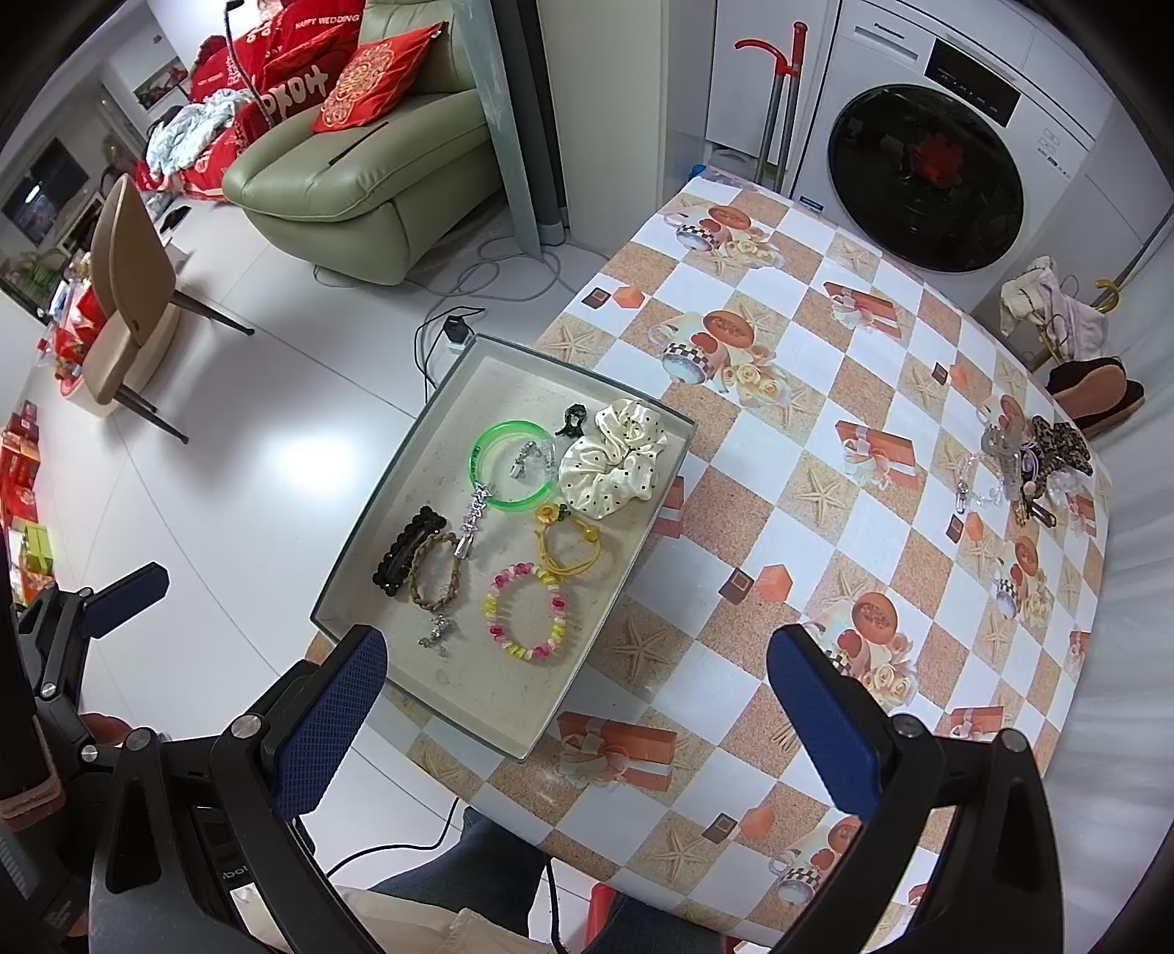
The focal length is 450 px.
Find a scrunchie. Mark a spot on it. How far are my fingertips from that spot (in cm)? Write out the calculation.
Where the fingertips would meet: at (579, 625), depth: about 12.9 cm
Scrunchie: at (609, 468), depth: about 35.8 cm
Ahead = object depth - fingertip depth = 35.8 - 12.9 = 22.9 cm
Right of the fingertips: about 2.6 cm
Down from the fingertips: about -6.2 cm
Total distance = sqrt(ahead^2 + right^2 + down^2) = sqrt(22.9^2 + 2.6^2 + (-6.2)^2) = 23.9 cm
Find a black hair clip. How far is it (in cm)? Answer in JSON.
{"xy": [393, 571], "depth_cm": 34.9}
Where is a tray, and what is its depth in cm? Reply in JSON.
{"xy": [503, 700], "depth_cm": 32.3}
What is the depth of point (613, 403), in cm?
35.1
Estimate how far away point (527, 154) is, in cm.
80.4
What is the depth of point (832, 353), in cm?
38.4
